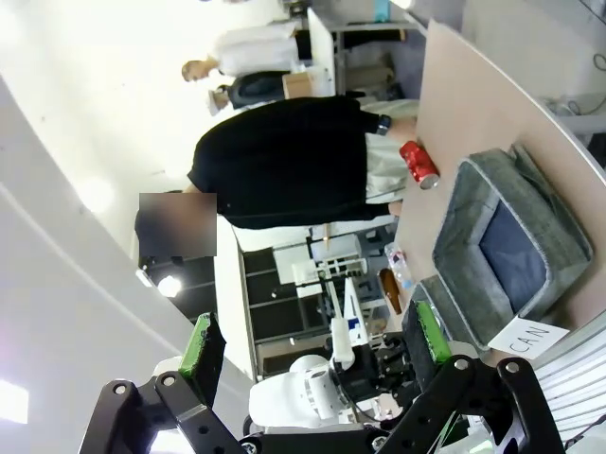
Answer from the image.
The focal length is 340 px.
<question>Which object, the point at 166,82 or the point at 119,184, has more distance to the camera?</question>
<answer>The point at 119,184.</answer>
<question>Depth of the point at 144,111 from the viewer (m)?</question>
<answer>Roughly 3.41 m.</answer>
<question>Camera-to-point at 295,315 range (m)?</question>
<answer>Roughly 5.73 m.</answer>
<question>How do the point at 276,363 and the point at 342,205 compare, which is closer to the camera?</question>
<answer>The point at 342,205.</answer>
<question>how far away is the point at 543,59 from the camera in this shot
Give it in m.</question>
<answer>Roughly 1.05 m.</answer>
